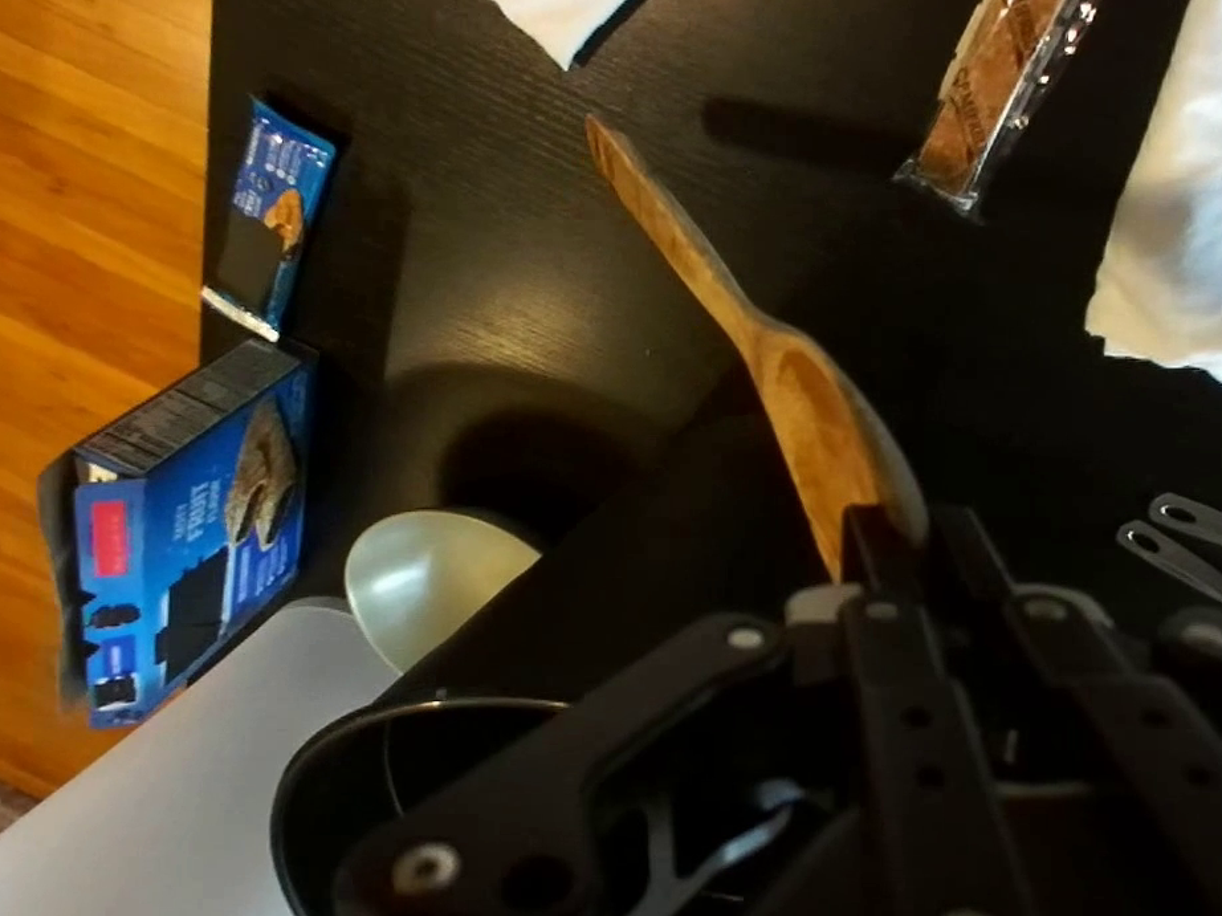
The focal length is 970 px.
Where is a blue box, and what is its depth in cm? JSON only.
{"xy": [187, 471], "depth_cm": 50.8}
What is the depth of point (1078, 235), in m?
0.45
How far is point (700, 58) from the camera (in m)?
0.45
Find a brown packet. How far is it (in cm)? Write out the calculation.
Pixel: (1035, 13)
Edges: (958, 47), (1043, 93)
Apparent span = √((1043 − 958)² + (93 − 47)²) = 97 px
Actual span ≈ 4.2 cm
Distance from the camera = focal length × actual span ÷ apparent span = 970 × 4.2 ÷ 97 = 42.0 cm
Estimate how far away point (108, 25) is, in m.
1.31
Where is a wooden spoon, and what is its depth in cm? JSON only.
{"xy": [842, 451], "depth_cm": 17.6}
